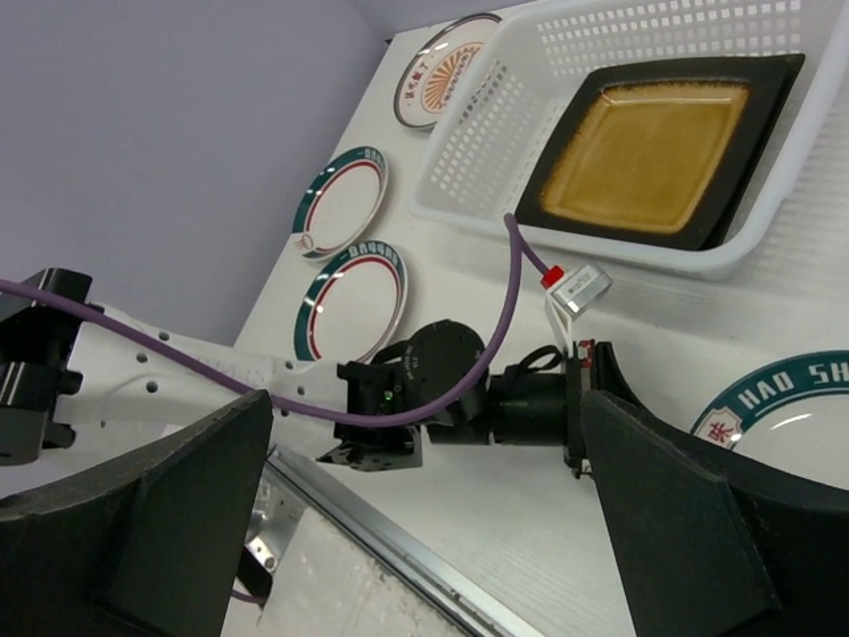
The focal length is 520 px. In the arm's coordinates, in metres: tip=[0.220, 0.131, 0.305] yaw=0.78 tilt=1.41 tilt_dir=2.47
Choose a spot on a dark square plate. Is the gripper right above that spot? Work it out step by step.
Dark square plate: at (653, 151)
Going straight down, the gripper lands at: (690, 531)
Offset right in the picture ≈ 0.054 m (measured parallel to the ground, though from here the point appears left of the landing spot)
Offset up in the picture ≈ 0.322 m
Picture right, in the arm's axes = (cos(yaw), sin(yaw)) = (cos(0.78), sin(0.78)) = (0.711, 0.703)
Picture up, in the arm's axes = (-sin(yaw), cos(yaw)) = (-0.703, 0.711)
Move = offset right × picture right + offset up × picture up = 0.054 × (0.711, 0.703) + 0.322 × (-0.703, 0.711) = (-0.188, 0.267) m
Goal = tip + move = (0.220, 0.131) + (-0.188, 0.267) = (0.032, 0.398) m
Distance to move = √((-0.188)² + 0.267²) = 0.327 m
Lined up (within 0.02 m)? 0.327 ≥ 0.02, so no
